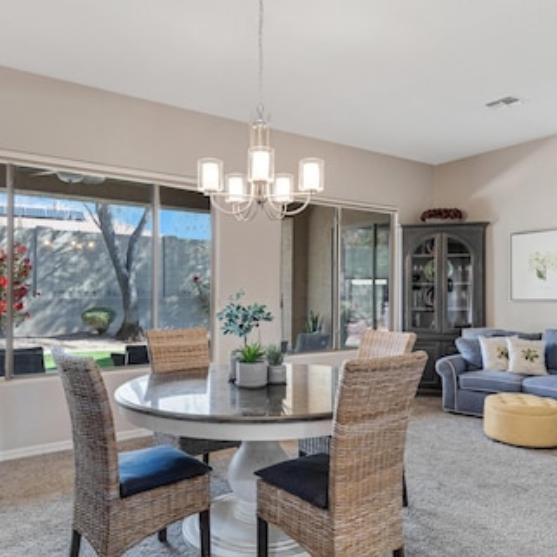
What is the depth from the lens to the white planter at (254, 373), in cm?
265.4
